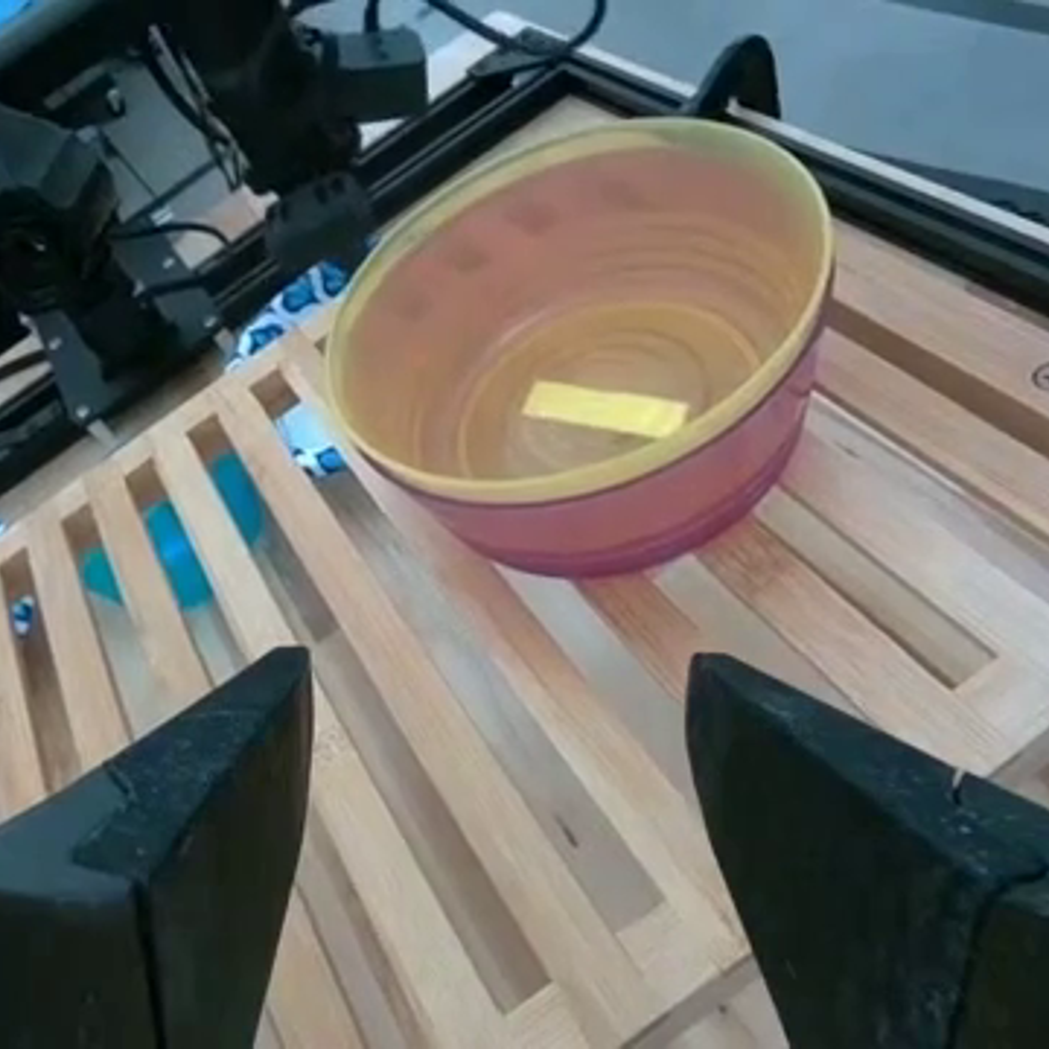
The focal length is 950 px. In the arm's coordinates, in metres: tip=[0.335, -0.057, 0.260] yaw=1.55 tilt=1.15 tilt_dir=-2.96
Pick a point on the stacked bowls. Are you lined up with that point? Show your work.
Stacked bowls: pixel (592, 333)
Spot straight below the gripper: (700, 964)
Gap right in the picture ≈ 0.008 m (measured in the arm's xy plane; from this camera angle, the point appears left of the landing spot)
Gap up in the picture ≈ 0.159 m
Picture right, in the arm's axes = (cos(yaw), sin(yaw)) = (cos(1.55), sin(1.55)) = (0.021, 1.000)
Picture up, in the arm's axes = (-sin(yaw), cos(yaw)) = (-1.000, 0.021)
Move = gap right × picture right + gap up × picture up = 0.008 × (0.021, 1.000) + 0.159 × (-1.000, 0.021) = (-0.159, 0.011) m
Goal = tip + move = (0.335, -0.057) + (-0.159, 0.011) = (0.176, -0.046) m
Length of the move = √((-0.159)² + 0.011²) = 0.159 m
Lined up (within 0.02 m)? 0.159 ≥ 0.02, so no
